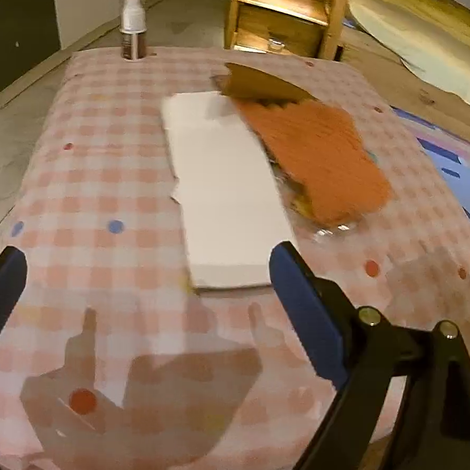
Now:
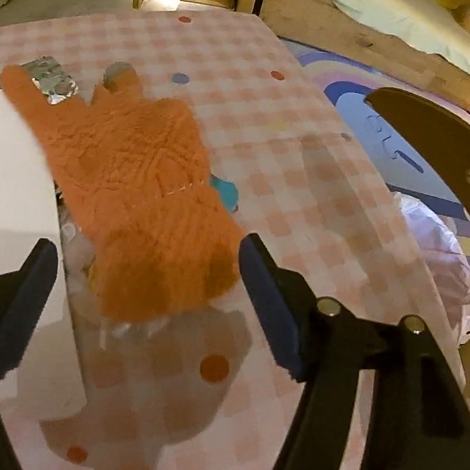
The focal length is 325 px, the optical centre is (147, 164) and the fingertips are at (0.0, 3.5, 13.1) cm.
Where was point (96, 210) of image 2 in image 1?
[305, 164]
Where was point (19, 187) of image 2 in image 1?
[240, 152]
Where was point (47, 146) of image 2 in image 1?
[260, 126]
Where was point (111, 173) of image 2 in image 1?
[310, 143]
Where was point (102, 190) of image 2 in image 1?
[305, 152]
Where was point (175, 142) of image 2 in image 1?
[344, 129]
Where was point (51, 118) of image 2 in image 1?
[260, 109]
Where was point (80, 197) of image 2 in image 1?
[290, 157]
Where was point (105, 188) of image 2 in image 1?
[307, 151]
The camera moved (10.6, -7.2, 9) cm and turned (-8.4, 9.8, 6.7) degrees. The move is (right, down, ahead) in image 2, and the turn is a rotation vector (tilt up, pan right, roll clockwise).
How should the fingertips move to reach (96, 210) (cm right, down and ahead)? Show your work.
In image 1: (305, 164)
Lens distortion: too large to triangulate
Depth ~ 16.2 cm
Right of the camera = (x - centre x) * depth / focal length = (96 - 147) * 16.2 / 325 = -2.5 cm
Down from the camera = (y - centre y) * depth / focal length = (210 - 164) * 16.2 / 325 = 2.3 cm
Offset = (right, down, depth) - fingertips = (-2.5, 2.3, 16.2) - (0.0, 3.5, 13.1) = (-2.5, -1.2, 3.1) cm
Between the fingers? no
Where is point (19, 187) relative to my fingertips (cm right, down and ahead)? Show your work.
In image 1: (240, 152)
Lens distortion: too large to triangulate
Depth ~ 18.5 cm
Right of the camera ~ -7.7 cm
Down from the camera ~ 1.4 cm
Offset = (right, down, depth) - fingertips = (-7.7, 1.4, 18.5) - (0.0, 3.5, 13.1) = (-7.7, -2.1, 5.4) cm
Between the fingers? no
